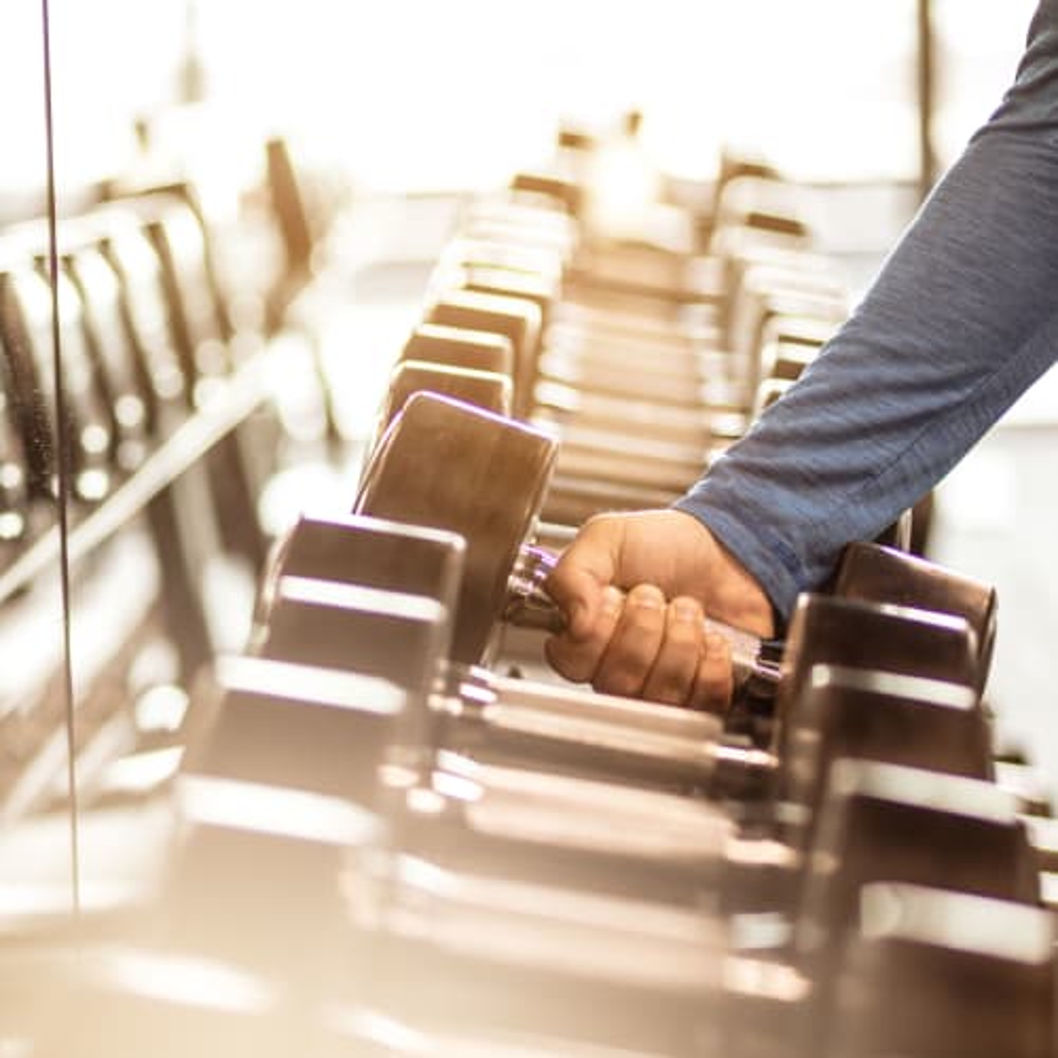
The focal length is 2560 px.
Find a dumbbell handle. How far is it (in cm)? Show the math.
Pixel: (553, 621)
Edge pixels: (508, 582), (777, 667)
Size in pixels = sqrt((777 - 508)^2 + (667 - 582)^2) = 282 px
Actual size: about 14.5 cm
Depth = focal length * actual size / size in pixels = 2560 * 14.5 / 282 = 131.6 cm
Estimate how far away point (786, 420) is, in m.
1.40
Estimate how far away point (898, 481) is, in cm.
140.8
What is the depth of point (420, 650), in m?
1.03
